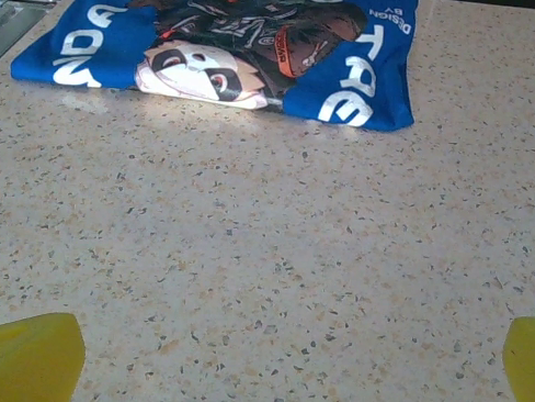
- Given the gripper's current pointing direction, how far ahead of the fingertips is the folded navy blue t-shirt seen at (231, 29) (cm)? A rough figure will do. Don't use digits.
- twenty-four centimetres
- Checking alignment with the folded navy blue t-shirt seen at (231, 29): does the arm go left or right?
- left
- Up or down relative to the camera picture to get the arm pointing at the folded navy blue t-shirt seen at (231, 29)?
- up
